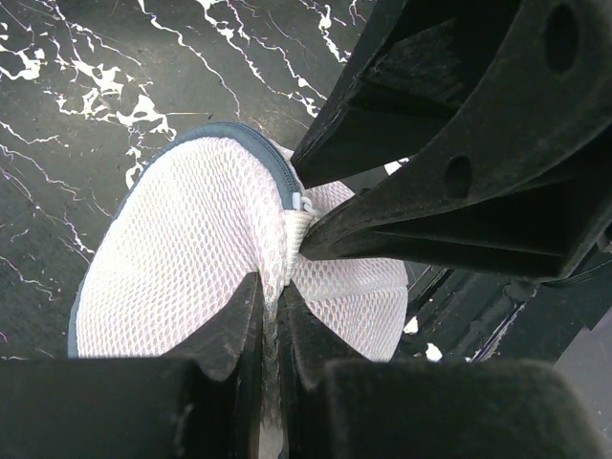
is the camera less than 9.2 inches away from pixel (551, 219)
Answer yes or no.
yes
Is it pixel (229, 323) or pixel (47, 206) that's farther from the camera? Reply in plain English.
Pixel (47, 206) is farther.
Tell me the distance between pixel (67, 208) and pixel (47, 206). Use inches. Reply in plain English.
My estimate is 0.5 inches.
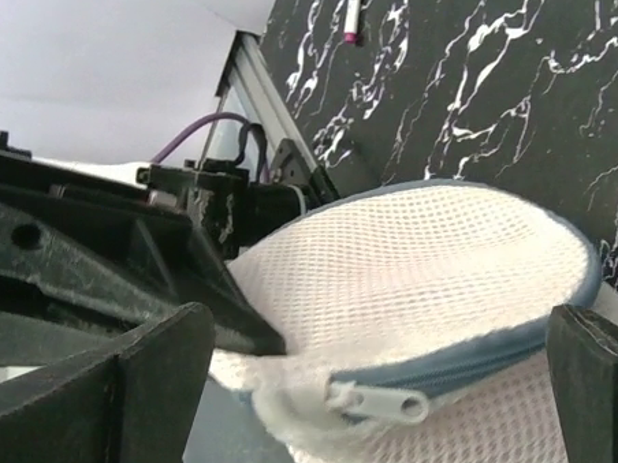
is the camera less than 8 inches away from pixel (293, 398)
Answer yes or no.
yes
Is it pixel (229, 340) or pixel (417, 43) that's farther from the camera? Reply in plain English.
Pixel (417, 43) is farther.
Tell me the distance between pixel (275, 10) and pixel (353, 48). Use inches. Reply in plain English.
My estimate is 7.9 inches.
